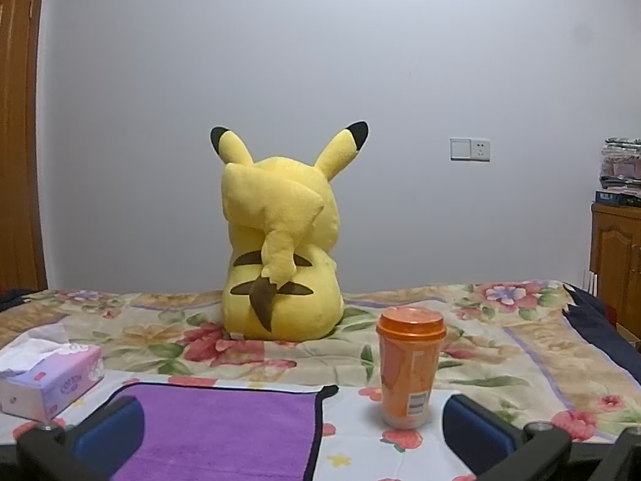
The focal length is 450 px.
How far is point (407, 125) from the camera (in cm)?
168.5
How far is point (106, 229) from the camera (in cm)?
192.1
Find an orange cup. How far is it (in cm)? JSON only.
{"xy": [410, 331], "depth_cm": 47.9}
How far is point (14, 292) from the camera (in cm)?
105.5
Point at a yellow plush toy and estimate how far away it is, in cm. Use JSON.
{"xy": [281, 293], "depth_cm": 82.6}
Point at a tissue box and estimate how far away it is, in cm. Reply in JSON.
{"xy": [40, 393], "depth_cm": 49.4}
